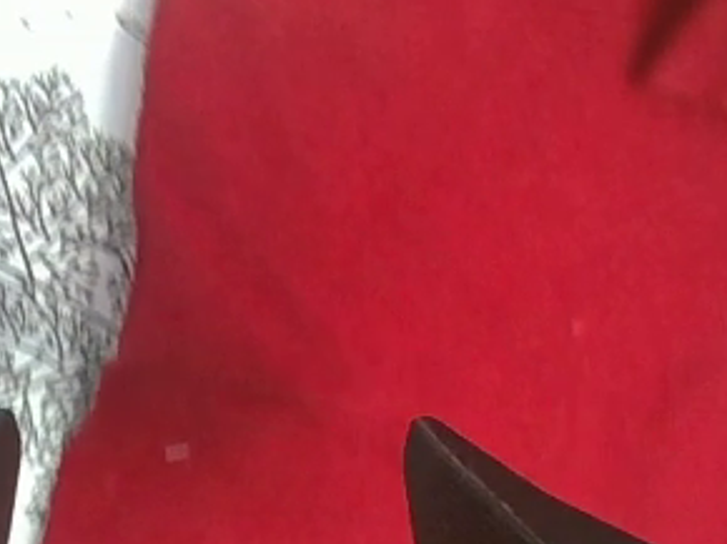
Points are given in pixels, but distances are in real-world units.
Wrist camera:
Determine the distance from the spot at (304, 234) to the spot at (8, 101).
5.4 cm
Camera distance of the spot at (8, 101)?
14.8 cm
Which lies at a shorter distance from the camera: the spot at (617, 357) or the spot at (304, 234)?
the spot at (304, 234)
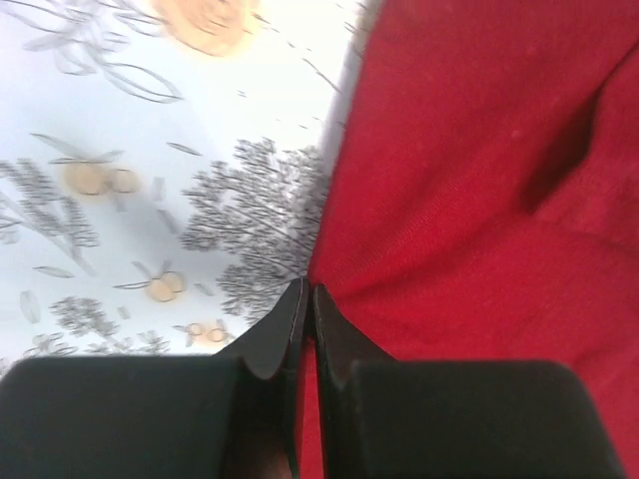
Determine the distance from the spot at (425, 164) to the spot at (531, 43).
5.0 cm
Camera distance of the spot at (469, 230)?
15.3 cm
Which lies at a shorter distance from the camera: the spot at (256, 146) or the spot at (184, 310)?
the spot at (256, 146)
